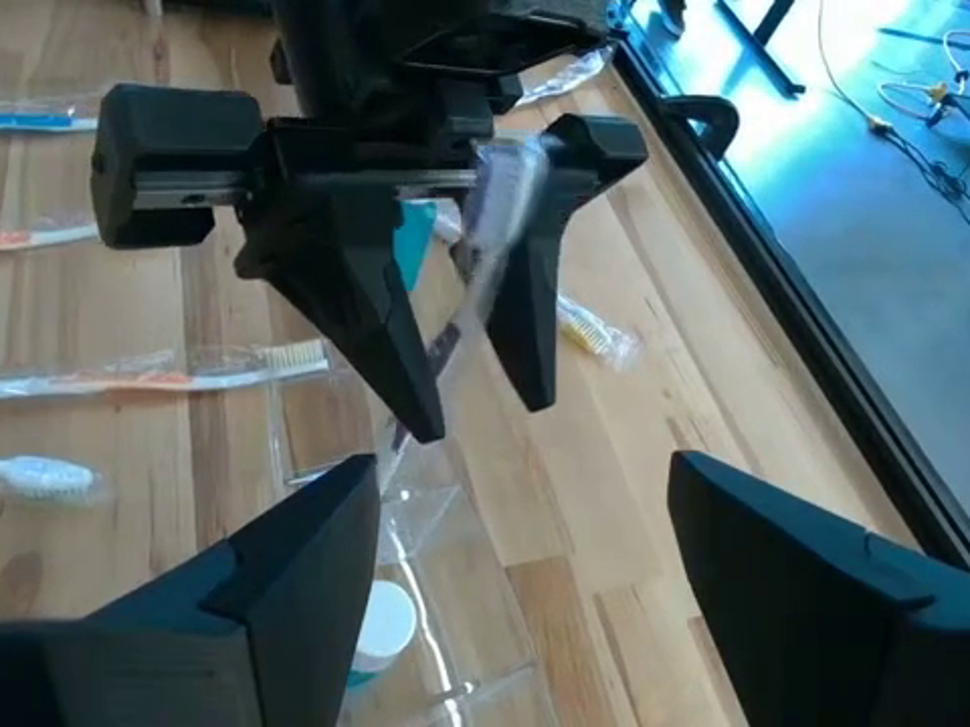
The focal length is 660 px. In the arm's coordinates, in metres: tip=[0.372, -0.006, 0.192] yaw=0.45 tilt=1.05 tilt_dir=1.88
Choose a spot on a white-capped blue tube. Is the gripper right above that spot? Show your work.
White-capped blue tube: pixel (380, 618)
Where the gripper would land: (380, 714)
Gap right in the picture ≈ -0.013 m
Gap up in the picture ≈ 0.007 m
Picture right, in the arm's axes = (cos(yaw), sin(yaw)) = (cos(0.45), sin(0.45)) = (0.900, 0.435)
Picture up, in the arm's axes = (-sin(yaw), cos(yaw)) = (-0.435, 0.900)
Move = gap right · picture right + gap up · picture up = -0.013 · (0.900, 0.435) + 0.007 · (-0.435, 0.900) = (-0.015, 0.001) m
New position = tip + move = (0.372, -0.006) + (-0.015, 0.001) = (0.357, -0.005) m
Length of the move = √((-0.015)² + 0.001²) = 0.015 m
Lined up (within 0.02 m)? 0.015 < 0.02, so yes
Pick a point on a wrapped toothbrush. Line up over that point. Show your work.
Wrapped toothbrush: pixel (486, 239)
Where the gripper would land: (380, 714)
Gap right in the picture ≈ 0.005 m
Gap up in the picture ≈ 0.115 m
Picture right, in the arm's axes = (cos(yaw), sin(yaw)) = (cos(0.45), sin(0.45)) = (0.900, 0.435)
Picture up, in the arm's axes = (-sin(yaw), cos(yaw)) = (-0.435, 0.900)
Move = gap right · picture right + gap up · picture up = 0.005 · (0.900, 0.435) + 0.115 · (-0.435, 0.900) = (-0.046, 0.106) m
New position = tip + move = (0.372, -0.006) + (-0.046, 0.106) = (0.326, 0.100) m
Length of the move = √((-0.046)² + 0.106²) = 0.116 m
Lined up before moving (within 0.02 m)? 0.116 ≥ 0.02, so no
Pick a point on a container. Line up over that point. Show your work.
Container: pixel (421, 546)
Where the gripper would land: (380, 714)
Gap right in the picture ≈ 0.013 m
Gap up in the picture ≈ 0.073 m
Picture right, in the arm's axes = (cos(yaw), sin(yaw)) = (cos(0.45), sin(0.45)) = (0.900, 0.435)
Picture up, in the arm's axes = (-sin(yaw), cos(yaw)) = (-0.435, 0.900)
Move = gap right · picture right + gap up · picture up = 0.013 · (0.900, 0.435) + 0.073 · (-0.435, 0.900) = (-0.020, 0.071) m
New position = tip + move = (0.372, -0.006) + (-0.020, 0.071) = (0.352, 0.065) m
Length of the move = √((-0.020)² + 0.071²) = 0.074 m
Lined up before moving (within 0.02 m)? 0.074 ≥ 0.02, so no
